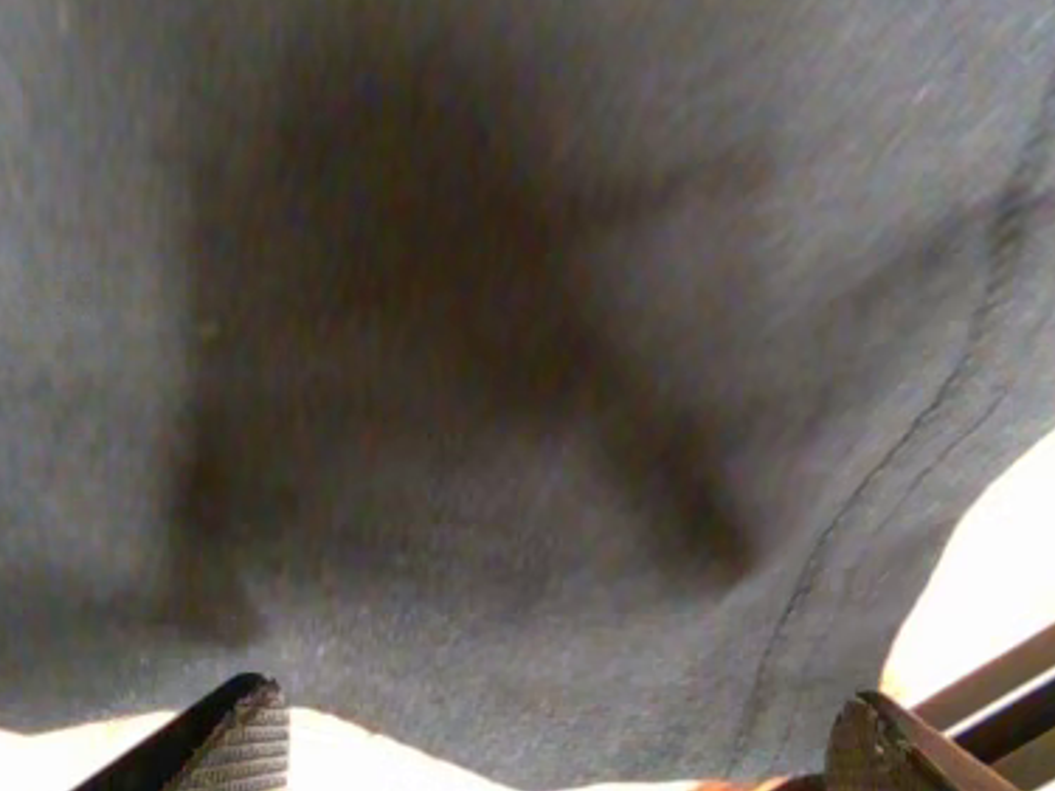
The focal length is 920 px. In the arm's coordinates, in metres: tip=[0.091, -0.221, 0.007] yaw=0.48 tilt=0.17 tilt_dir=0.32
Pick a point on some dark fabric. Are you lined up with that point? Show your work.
Dark fabric: pixel (403, 299)
Going straight down, the gripper lands at: (542, 645)
Gap right in the picture: about -0.013 m
Gap up in the picture: about 0.042 m
Picture right, in the arm's axes = (cos(yaw), sin(yaw)) = (cos(0.48), sin(0.48)) = (0.887, 0.462)
Picture up, in the arm's axes = (-sin(yaw), cos(yaw)) = (-0.462, 0.887)
Move = gap right * picture right + gap up * picture up = -0.013 * (0.887, 0.462) + 0.042 * (-0.462, 0.887) = (-0.031, 0.031) m
New position = tip + move = (0.091, -0.221) + (-0.031, 0.031) = (0.060, -0.190) m
Length of the move = sqrt((-0.031)^2 + 0.031^2) = 0.044 m
Lined up (within 0.02 m)? 0.044 >= 0.02, so no
